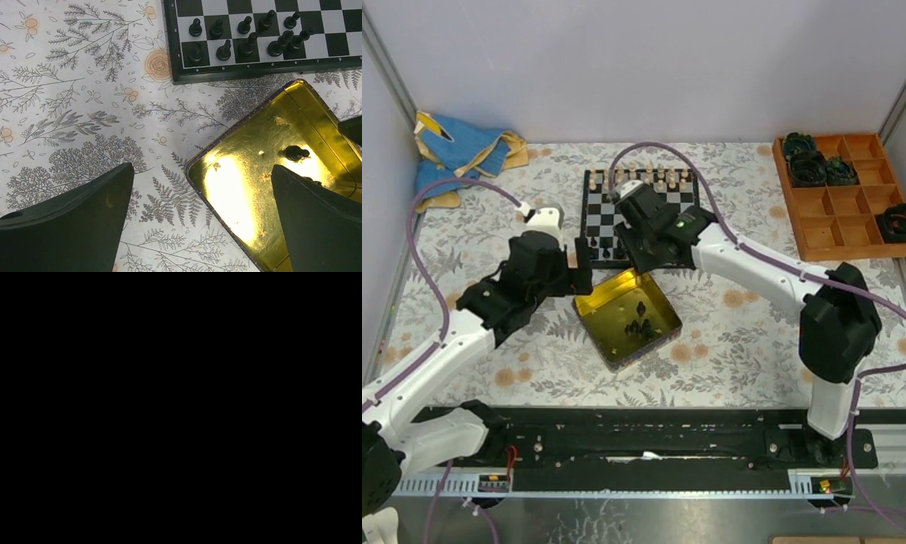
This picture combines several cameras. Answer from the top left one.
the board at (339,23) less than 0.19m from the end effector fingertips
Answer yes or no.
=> No
